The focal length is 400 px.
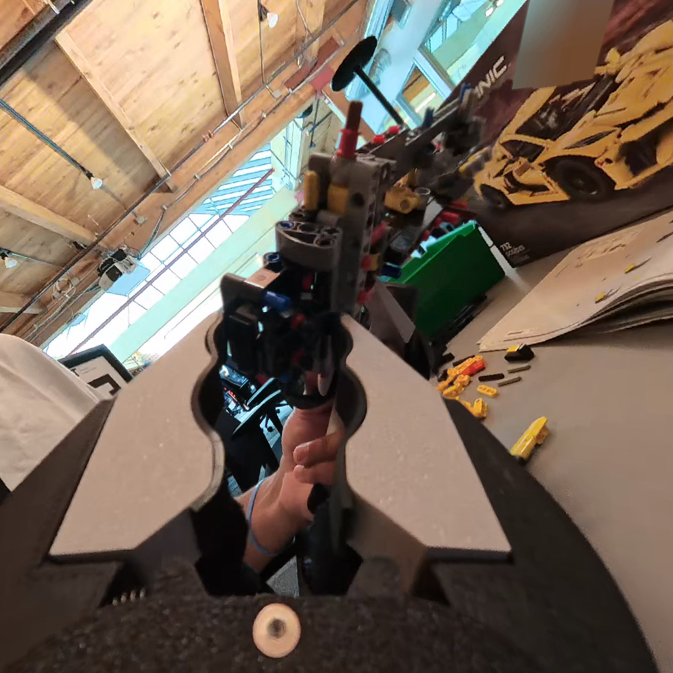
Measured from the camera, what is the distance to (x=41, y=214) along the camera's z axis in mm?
3574

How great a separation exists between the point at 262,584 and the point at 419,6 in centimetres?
615.7

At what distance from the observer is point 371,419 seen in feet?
0.289

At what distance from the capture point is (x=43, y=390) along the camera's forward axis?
0.306 m

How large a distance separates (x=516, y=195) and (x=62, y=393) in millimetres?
607

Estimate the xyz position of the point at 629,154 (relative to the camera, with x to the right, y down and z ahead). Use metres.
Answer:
(0.299, -0.186, 0.473)

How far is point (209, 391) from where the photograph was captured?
0.096m

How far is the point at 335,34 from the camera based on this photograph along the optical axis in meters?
5.259

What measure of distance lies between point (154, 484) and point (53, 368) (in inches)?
13.74

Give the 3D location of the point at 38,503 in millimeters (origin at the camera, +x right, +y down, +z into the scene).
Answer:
(-52, 30, 61)

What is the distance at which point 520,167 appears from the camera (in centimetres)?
56.6

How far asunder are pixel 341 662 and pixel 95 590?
0.117 feet

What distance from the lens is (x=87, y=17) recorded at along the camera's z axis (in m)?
2.774

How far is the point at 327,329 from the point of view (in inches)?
5.49

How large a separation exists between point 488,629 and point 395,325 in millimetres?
185

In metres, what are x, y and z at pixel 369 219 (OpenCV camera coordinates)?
(0.009, -0.039, 0.140)

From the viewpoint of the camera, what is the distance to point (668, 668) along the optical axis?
15.1 cm
